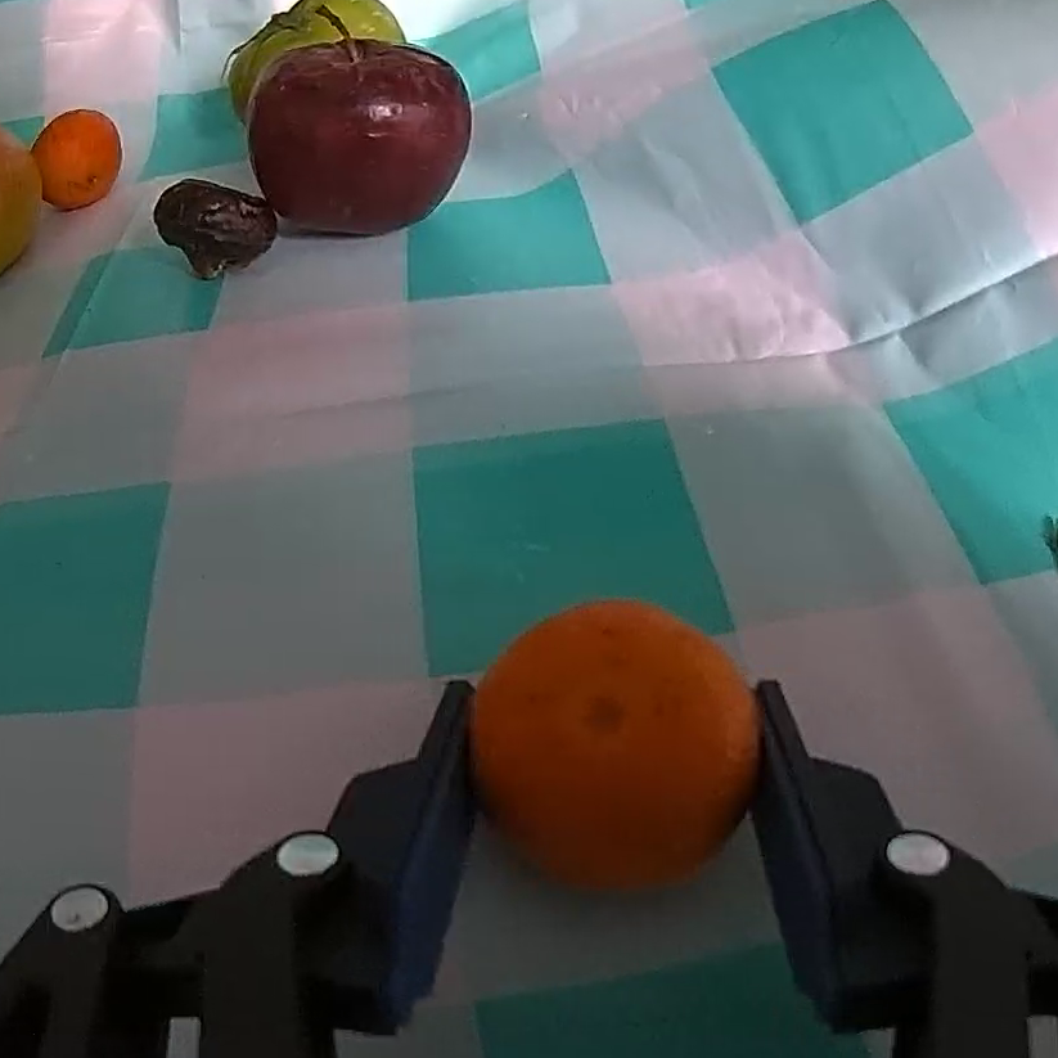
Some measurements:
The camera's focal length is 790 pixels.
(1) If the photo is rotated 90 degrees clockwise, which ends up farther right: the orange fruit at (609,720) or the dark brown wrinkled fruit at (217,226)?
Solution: the dark brown wrinkled fruit
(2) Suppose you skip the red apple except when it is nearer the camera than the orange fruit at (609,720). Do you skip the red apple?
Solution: yes
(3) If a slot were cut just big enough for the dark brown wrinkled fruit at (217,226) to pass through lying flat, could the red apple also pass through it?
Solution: no
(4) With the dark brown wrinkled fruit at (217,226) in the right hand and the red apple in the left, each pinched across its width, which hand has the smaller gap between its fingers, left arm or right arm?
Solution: right arm
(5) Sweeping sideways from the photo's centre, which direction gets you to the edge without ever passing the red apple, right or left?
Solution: right
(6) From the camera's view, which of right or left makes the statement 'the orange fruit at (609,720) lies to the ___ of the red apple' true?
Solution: right
